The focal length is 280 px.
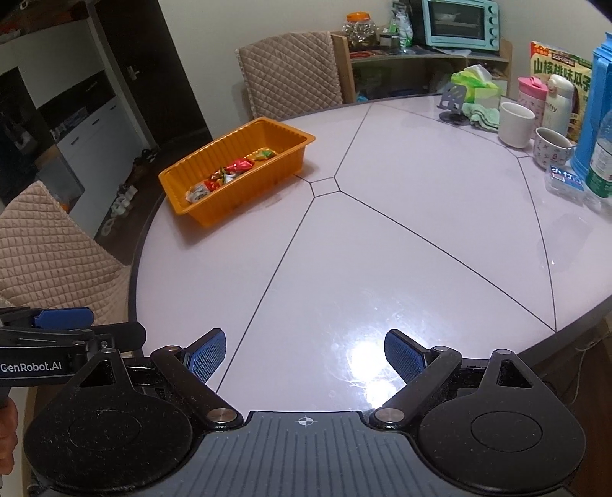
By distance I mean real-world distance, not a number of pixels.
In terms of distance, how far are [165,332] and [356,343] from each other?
0.861 ft

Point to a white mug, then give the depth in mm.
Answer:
(516, 124), 426 mm

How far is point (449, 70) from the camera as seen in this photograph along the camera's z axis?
1050 millimetres

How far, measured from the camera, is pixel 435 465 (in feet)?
0.129

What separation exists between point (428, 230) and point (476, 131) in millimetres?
382

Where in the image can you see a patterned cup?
(551, 147)

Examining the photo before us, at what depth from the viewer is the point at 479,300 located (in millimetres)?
299

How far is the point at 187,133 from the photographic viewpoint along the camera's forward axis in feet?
9.373

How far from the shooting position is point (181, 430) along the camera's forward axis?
0.160 feet

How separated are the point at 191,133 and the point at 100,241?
5.486 feet

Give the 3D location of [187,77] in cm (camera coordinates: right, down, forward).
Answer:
(-63.5, -100.3, 119.7)

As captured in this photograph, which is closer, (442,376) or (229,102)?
(442,376)

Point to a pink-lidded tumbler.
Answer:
[531,91]

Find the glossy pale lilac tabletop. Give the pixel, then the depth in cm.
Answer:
(402, 249), 37.1 cm

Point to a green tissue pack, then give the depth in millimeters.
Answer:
(476, 86), 545 millimeters

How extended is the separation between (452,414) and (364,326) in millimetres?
266

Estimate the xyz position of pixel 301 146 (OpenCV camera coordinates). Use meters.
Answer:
(-0.007, -0.205, 0.469)

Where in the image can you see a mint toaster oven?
(459, 23)

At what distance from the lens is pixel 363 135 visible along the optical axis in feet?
1.916

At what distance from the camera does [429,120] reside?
1.944 ft

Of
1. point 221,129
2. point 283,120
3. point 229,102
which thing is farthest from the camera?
point 221,129

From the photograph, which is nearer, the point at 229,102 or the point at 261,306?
the point at 261,306

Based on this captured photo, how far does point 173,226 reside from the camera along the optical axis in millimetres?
516
